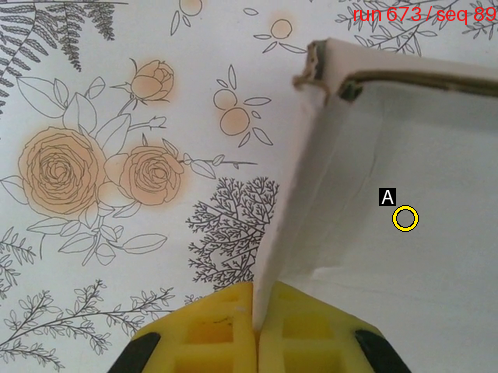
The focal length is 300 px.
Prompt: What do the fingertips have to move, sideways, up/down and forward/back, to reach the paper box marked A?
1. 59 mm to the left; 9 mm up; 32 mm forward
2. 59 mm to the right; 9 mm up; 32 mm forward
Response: 2. 59 mm to the right; 9 mm up; 32 mm forward

